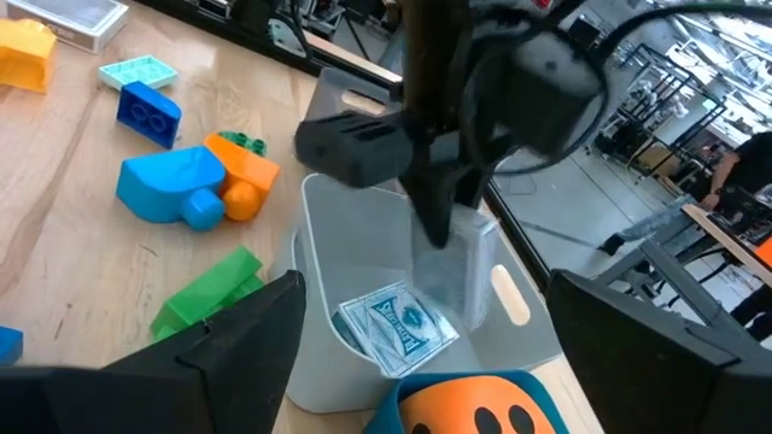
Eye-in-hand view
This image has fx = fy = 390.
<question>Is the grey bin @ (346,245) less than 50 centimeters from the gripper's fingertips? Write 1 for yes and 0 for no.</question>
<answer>1</answer>
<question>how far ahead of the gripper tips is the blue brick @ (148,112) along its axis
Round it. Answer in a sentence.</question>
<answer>The forward distance from the fingertips along the gripper's axis to the blue brick @ (148,112) is 23 centimeters.</answer>
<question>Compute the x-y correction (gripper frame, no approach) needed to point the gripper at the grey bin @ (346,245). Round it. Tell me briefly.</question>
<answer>Go 5 centimeters to the left and 8 centimeters down.</answer>
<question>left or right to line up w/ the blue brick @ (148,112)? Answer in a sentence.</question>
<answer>Relative to the end effector, the blue brick @ (148,112) falls on the left.</answer>
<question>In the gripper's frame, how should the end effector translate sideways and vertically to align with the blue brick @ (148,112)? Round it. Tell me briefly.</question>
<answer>Move 20 centimeters to the left and 3 centimeters up.</answer>
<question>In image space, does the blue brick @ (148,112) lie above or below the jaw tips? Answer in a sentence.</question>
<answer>In the frame, the blue brick @ (148,112) is above the jaw tips.</answer>
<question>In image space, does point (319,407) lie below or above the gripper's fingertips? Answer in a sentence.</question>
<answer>In the image, point (319,407) is below the gripper's fingertips.</answer>
